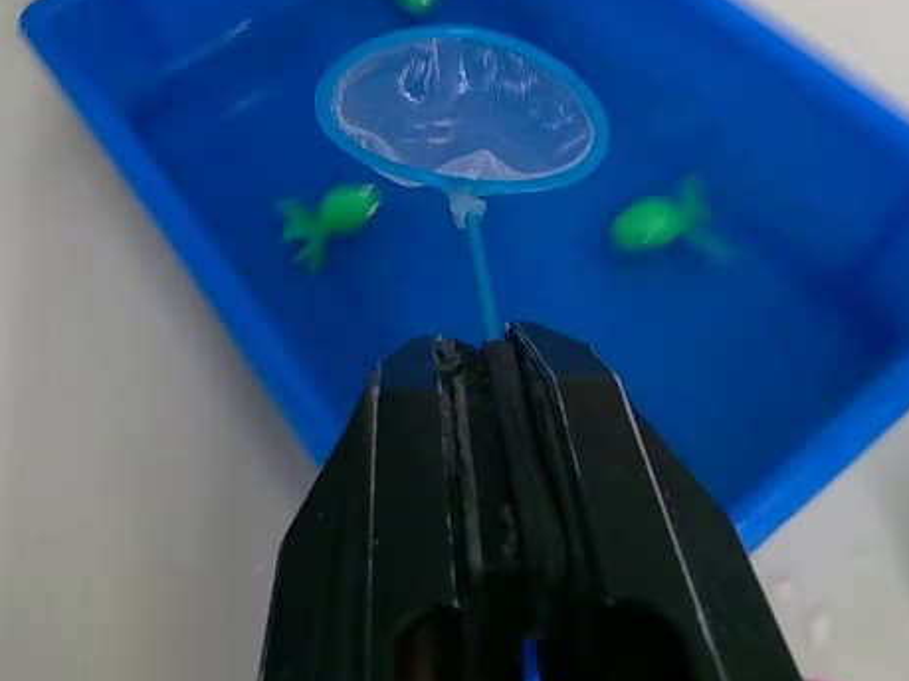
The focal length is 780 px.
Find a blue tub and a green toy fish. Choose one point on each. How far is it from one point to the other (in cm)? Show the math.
Blue tub: at (880, 262), depth ≈ 23.0 cm
Green toy fish: at (654, 222), depth ≈ 25.3 cm
Offset in the image plane ≈ 6.4 cm
Depth offset = 25.3 - 23.0 = 2.3 cm
Total distance = √(offset in the image plane² + depth offset²) = √(6.4² + 2.3²) = 6.8 cm
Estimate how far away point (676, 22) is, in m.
0.253
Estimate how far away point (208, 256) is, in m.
0.226
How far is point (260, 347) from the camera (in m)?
0.209
